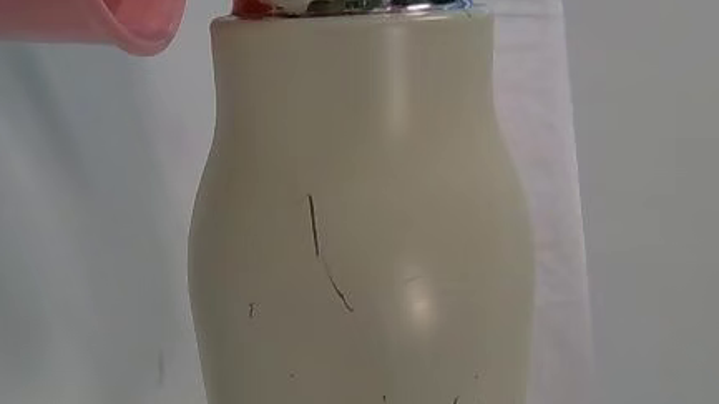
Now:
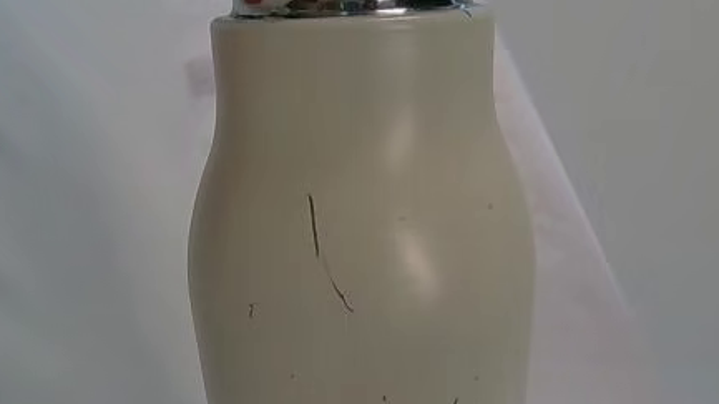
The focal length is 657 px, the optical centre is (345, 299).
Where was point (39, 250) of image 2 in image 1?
[101, 105]
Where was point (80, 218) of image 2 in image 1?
[141, 87]
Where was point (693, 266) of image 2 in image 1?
[653, 346]
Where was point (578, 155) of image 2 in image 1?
[592, 206]
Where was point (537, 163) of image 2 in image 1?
[561, 201]
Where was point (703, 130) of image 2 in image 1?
[709, 226]
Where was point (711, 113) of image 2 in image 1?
out of view
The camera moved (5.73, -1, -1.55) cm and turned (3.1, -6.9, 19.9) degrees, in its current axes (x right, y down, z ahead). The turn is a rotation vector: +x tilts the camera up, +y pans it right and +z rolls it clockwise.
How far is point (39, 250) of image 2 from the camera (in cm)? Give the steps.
Match in image 1: (101, 105)
Lens distortion: small
Without the rotation = (101, 105) rotated by (-3.1, 6.9, -19.9) degrees = (146, 226)
Disparity in x = 146 - 39 = 107 px
Pixels from centre = 146 - 345 = -199 px
Depth = (focal length × move right - pixels from centre × move ahead) / disparity = (657 × 5.73 - (-199) × (-1.55)) / 107 = (3764.61 - 308.45) / 107 = 3456.16 / 107 = 32.3 cm
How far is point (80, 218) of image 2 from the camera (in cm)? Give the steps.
Match in image 1: (141, 87)
Lens distortion: small
Without the rotation = (141, 87) rotated by (-3.1, 6.9, -19.9) degrees = (175, 196)
Disparity in x = 175 - 80 = 95 px
Pixels from centre = 175 - 345 = -170 px
Depth = (focal length × move right - pixels from centre × move ahead) / disparity = (657 × 5.73 - (-170) × (-1.55)) / 95 = (3764.61 - 263.5) / 95 = 3501.11 / 95 = 36.9 cm
